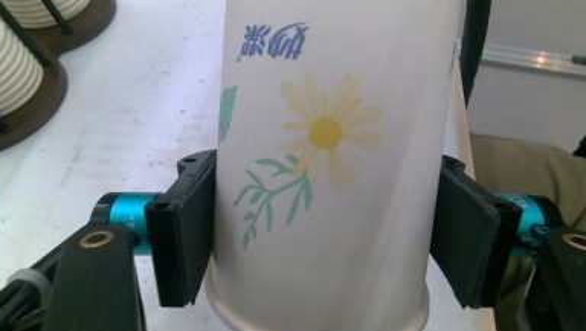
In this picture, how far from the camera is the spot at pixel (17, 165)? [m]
The depth is 0.225 m.
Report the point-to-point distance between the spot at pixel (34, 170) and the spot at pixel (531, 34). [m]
About 1.345 m apart.
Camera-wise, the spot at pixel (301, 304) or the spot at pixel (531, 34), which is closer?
The spot at pixel (301, 304), I think.
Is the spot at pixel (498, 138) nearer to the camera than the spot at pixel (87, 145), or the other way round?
Going with the spot at pixel (87, 145).
